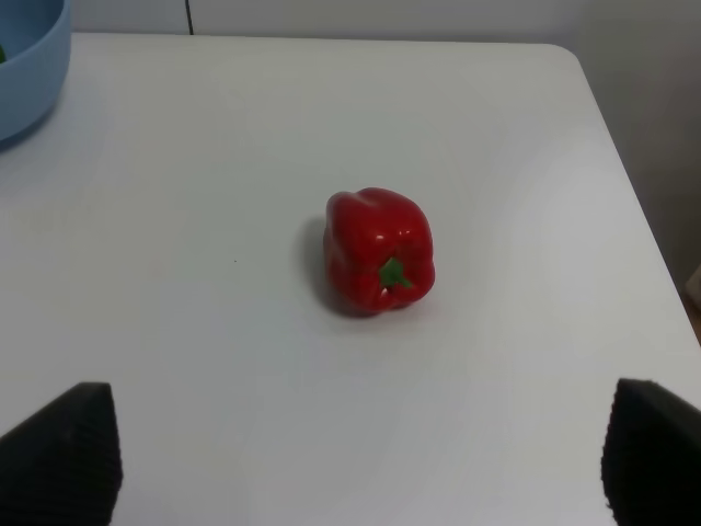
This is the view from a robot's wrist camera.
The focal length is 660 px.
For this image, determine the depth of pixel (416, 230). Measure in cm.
That's 42.3 centimeters.

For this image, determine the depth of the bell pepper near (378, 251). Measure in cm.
That's 41.2 centimeters.

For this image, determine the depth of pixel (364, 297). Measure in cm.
That's 42.3 centimeters.

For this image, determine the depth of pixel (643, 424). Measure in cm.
That's 10.8 centimeters.

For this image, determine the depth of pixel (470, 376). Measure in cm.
That's 42.2 centimeters.

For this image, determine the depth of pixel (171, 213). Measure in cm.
That's 49.3 centimeters.

